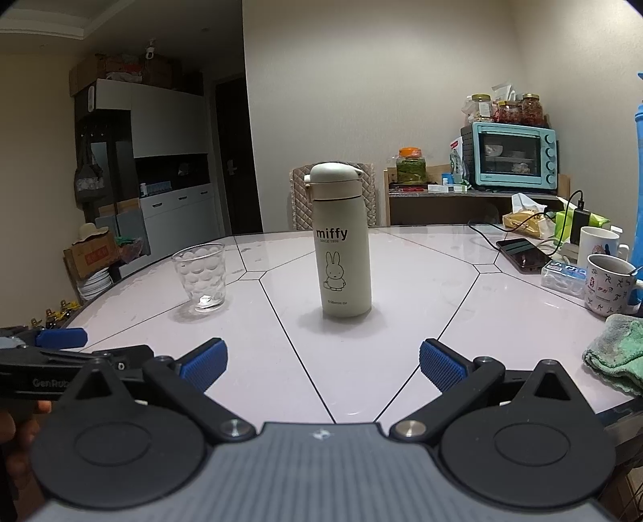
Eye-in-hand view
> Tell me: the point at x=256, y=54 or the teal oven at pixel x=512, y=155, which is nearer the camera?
The teal oven at pixel x=512, y=155.
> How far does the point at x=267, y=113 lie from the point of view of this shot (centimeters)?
Roughly 153.9 centimeters.
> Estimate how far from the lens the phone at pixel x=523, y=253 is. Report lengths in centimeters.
Roughly 48.9 centimeters.
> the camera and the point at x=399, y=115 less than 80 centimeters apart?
Nope.
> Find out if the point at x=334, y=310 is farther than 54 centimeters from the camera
Nope.
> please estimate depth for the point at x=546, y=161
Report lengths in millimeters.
Roughly 1033 millimeters.
